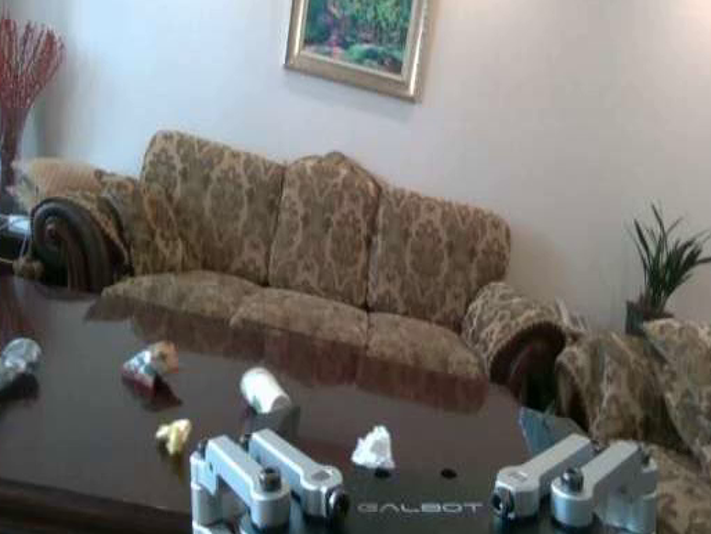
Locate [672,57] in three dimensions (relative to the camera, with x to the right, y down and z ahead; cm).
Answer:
(197.0, -97.5, 265.4)

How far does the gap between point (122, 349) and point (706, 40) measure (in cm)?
335.2

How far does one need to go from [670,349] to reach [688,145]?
171.2 centimetres

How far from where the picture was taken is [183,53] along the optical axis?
2.769 meters

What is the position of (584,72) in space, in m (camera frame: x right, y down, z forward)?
(1.415, -0.901, 2.683)

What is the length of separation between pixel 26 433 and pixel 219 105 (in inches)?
87.74

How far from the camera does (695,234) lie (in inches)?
107.51

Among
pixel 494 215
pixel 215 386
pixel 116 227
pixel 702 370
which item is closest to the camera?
pixel 215 386

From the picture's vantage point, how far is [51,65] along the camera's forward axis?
274.1 centimetres

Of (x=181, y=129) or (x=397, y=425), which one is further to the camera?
(x=181, y=129)

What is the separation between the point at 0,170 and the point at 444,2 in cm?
265.5

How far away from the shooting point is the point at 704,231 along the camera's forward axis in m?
2.727

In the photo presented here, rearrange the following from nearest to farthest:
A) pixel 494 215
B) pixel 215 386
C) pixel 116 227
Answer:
pixel 215 386 < pixel 116 227 < pixel 494 215

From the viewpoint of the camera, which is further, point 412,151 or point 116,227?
point 412,151

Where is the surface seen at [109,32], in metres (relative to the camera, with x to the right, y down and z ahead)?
(-1.464, -1.053, 2.772)

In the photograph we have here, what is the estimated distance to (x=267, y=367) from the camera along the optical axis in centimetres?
127.4

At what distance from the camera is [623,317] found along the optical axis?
278.2cm

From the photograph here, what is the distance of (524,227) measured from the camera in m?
2.771

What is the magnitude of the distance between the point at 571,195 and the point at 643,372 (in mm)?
1375

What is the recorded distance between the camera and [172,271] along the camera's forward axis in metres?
2.201

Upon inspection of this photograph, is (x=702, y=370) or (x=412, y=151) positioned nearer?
(x=702, y=370)

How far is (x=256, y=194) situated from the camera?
2.516m

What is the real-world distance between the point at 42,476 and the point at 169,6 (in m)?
2.556
